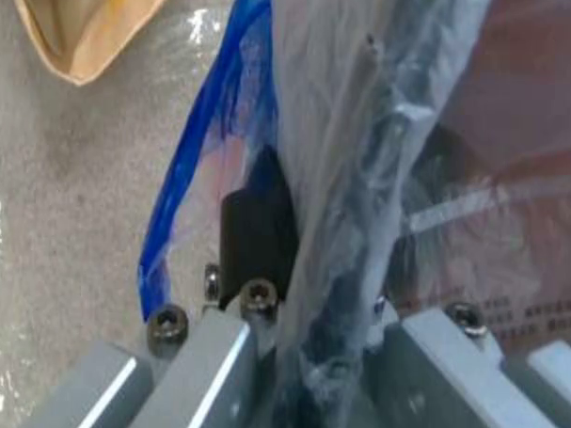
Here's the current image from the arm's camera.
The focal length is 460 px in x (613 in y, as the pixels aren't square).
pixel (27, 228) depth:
36.9 centimetres
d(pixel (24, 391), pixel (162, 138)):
20.3 centimetres
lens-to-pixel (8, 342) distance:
37.0 centimetres
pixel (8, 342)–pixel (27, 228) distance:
7.5 centimetres
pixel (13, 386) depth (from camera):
37.5 centimetres
